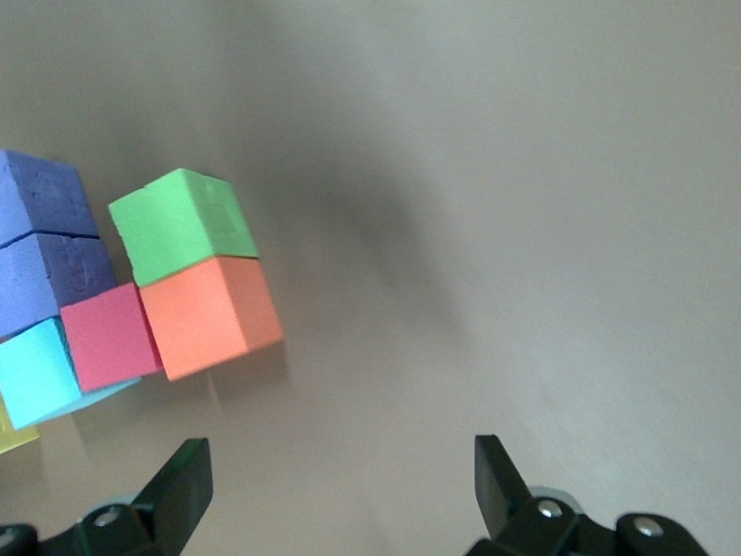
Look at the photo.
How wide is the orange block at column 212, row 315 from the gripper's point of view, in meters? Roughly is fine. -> roughly 0.08 m
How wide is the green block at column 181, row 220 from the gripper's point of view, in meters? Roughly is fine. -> roughly 0.06 m
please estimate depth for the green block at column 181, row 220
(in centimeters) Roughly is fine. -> roughly 28 cm
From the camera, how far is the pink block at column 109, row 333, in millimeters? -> roughly 292 mm
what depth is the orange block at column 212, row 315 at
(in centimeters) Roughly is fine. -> roughly 28 cm
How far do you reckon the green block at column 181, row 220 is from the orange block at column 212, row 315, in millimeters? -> roughly 64 mm
